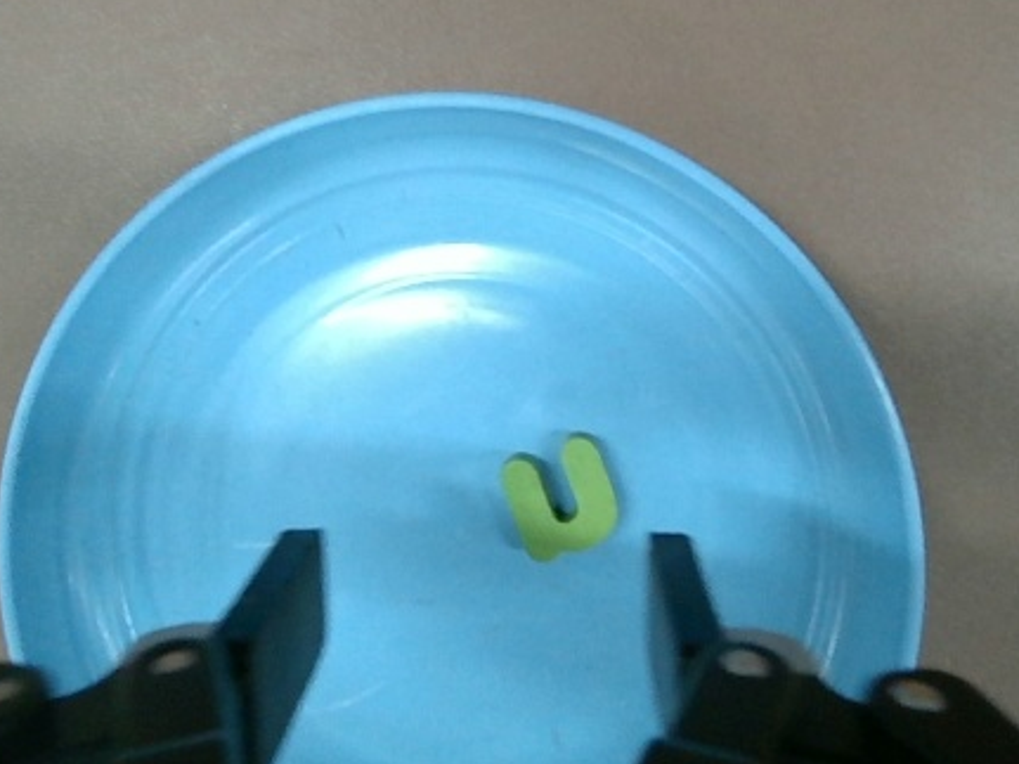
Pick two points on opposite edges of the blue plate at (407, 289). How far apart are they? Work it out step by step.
Physical size ≈ 19.4 cm
Edges: (8, 457), (906, 457)
Size in the image = 906 - 8 = 898 px
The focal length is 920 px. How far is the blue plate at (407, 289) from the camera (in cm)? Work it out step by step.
Depth = focal length × physical size / size in the image = 920 × 19.4 / 898 = 19.9 cm
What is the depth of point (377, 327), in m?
0.215
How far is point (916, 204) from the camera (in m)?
0.211
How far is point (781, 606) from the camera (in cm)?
20.5
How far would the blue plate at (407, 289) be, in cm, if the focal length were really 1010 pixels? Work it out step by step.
Depth = focal length × physical size / size in the image = 1010 × 19.4 / 898 = 21.8 cm
